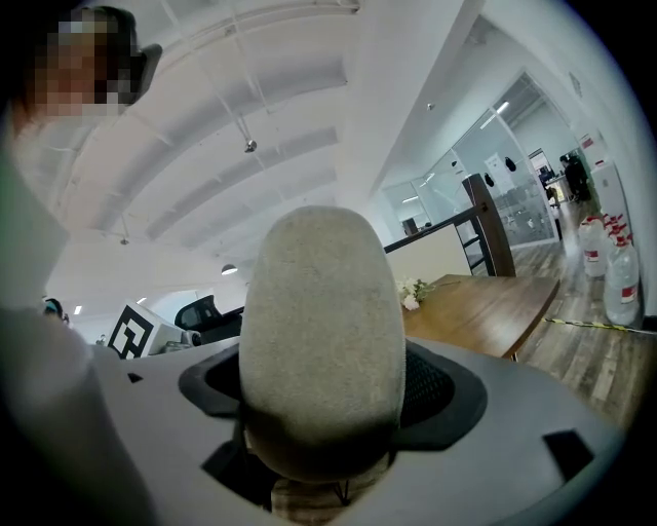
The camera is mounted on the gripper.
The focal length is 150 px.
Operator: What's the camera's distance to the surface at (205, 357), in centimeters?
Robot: 5.9cm
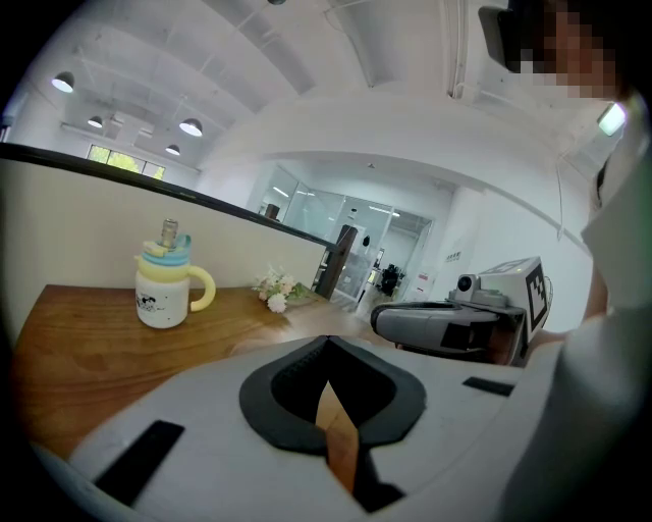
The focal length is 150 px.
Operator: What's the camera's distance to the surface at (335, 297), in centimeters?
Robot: 331.4cm
